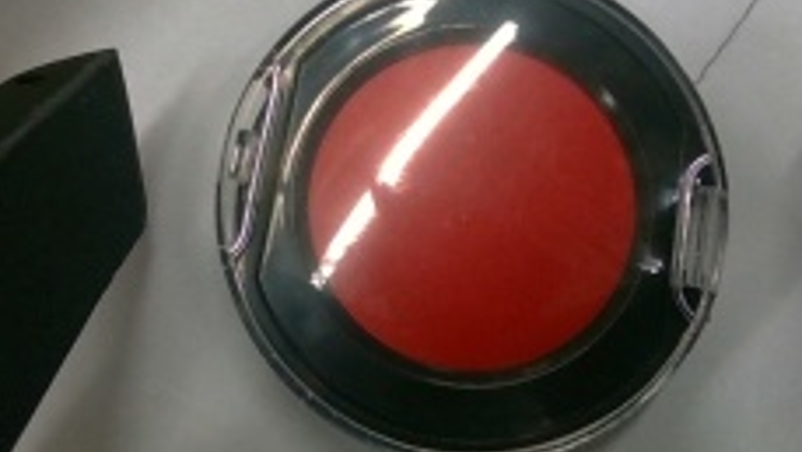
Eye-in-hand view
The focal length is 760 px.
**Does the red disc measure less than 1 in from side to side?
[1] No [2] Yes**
1

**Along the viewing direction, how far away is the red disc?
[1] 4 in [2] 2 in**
1

